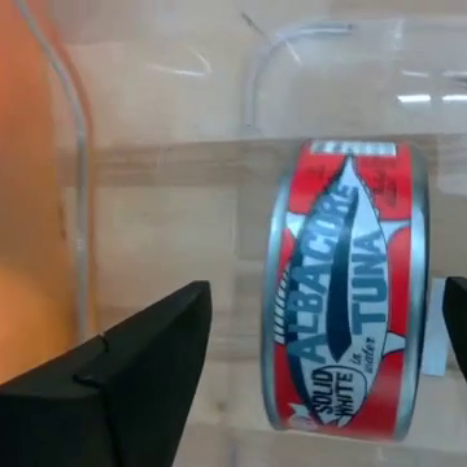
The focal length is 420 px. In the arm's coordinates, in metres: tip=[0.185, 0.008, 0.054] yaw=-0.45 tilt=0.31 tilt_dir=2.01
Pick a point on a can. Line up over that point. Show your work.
Can: pixel (344, 287)
Where the gripper would land: (339, 305)
Gap right in the image ≈ 0.004 m
Gap up in the image ≈ 0.010 m
Image right, in the arm's axes = (cos(yaw), sin(yaw)) = (cos(-0.45), sin(-0.45)) = (0.900, -0.435)
Image up, in the arm's axes = (-sin(yaw), cos(yaw)) = (0.435, 0.900)
Move = gap right · image right + gap up · image up = 0.004 · (0.900, -0.435) + 0.010 · (0.435, 0.900) = (0.008, 0.007) m
Goal = tip + move = (0.185, 0.008) + (0.008, 0.007) = (0.193, 0.015) m
Distance to move = √(0.008² + 0.007²) = 0.011 m
Lined up to begin with (within 0.02 m)? 0.011 < 0.02, so yes
